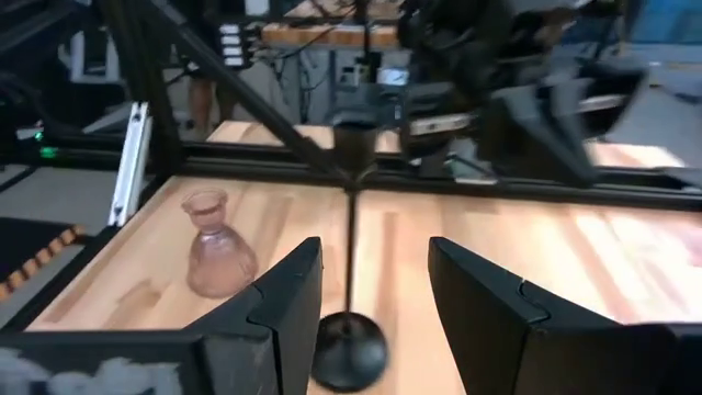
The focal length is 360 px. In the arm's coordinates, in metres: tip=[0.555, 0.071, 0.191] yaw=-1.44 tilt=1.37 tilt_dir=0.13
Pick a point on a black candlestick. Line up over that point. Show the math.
Black candlestick: at (349, 362)
Going straight down, the gripper lands: below the image
Error right in the image: about -0.016 m
Error up in the image: about 0.079 m
Image right, in the arm's axes = (cos(yaw), sin(yaw)) = (cos(-1.44), sin(-1.44)) = (0.130, -0.991)
Image up, in the arm's axes = (-sin(yaw), cos(yaw)) = (0.991, 0.130)
Move = error right * image right + error up * image up = -0.016 * (0.130, -0.991) + 0.079 * (0.991, 0.130) = (0.076, 0.026) m
Target = tip + move = (0.555, 0.071) + (0.076, 0.026) = (0.631, 0.097) m
Distance to move = sqrt(0.076^2 + 0.026^2) = 0.080 m
Lined up before moving (within 0.02 m)? 0.080 >= 0.02, so no
